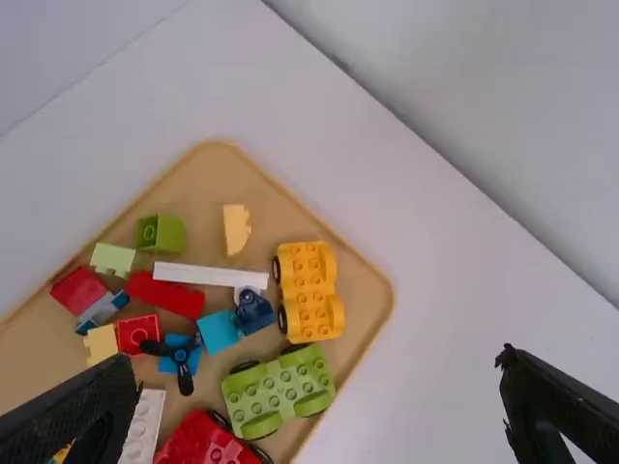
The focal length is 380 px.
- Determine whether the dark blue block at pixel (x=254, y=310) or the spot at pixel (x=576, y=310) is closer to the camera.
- the dark blue block at pixel (x=254, y=310)
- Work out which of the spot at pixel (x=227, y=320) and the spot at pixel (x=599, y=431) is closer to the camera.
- the spot at pixel (x=599, y=431)
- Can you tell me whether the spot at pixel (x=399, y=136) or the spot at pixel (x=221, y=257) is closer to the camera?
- the spot at pixel (x=221, y=257)
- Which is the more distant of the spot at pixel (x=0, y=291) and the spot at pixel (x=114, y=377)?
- the spot at pixel (x=0, y=291)
